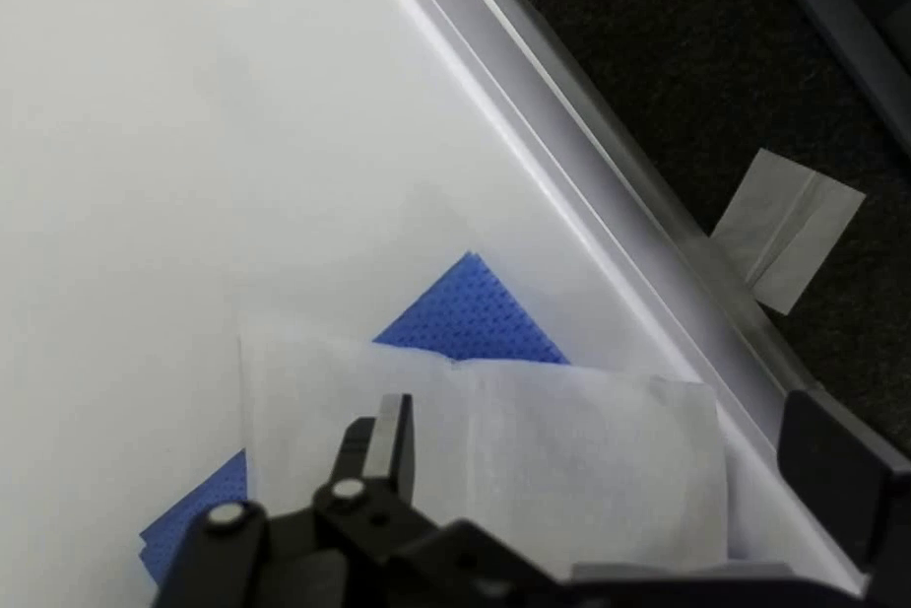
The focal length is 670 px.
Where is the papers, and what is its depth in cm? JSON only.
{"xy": [567, 452], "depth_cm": 19.2}
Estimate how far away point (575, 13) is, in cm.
100.2
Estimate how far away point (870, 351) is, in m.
0.989
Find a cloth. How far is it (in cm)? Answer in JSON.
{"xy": [470, 314], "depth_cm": 19.3}
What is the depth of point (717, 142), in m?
0.984
